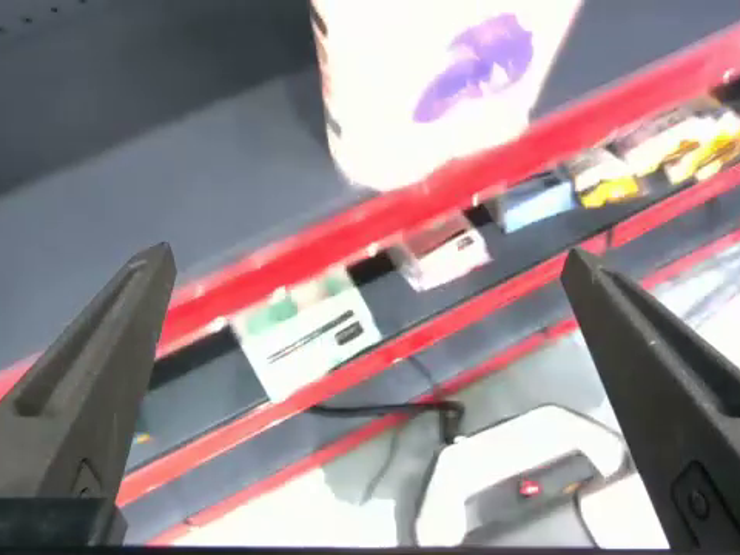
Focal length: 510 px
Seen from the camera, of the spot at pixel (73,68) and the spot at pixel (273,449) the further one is the spot at pixel (273,449).
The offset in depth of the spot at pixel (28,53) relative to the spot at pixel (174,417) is -10.1 in.
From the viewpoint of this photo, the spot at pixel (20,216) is 14.1 in away.
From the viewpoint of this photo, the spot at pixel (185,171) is 14.8 in away.
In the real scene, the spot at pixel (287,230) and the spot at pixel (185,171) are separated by 3.8 in, point to point.
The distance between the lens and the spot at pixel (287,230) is 13.9 in.
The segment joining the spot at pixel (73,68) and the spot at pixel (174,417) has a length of 17.9 in.
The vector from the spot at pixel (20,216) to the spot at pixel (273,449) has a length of 30.9 in.
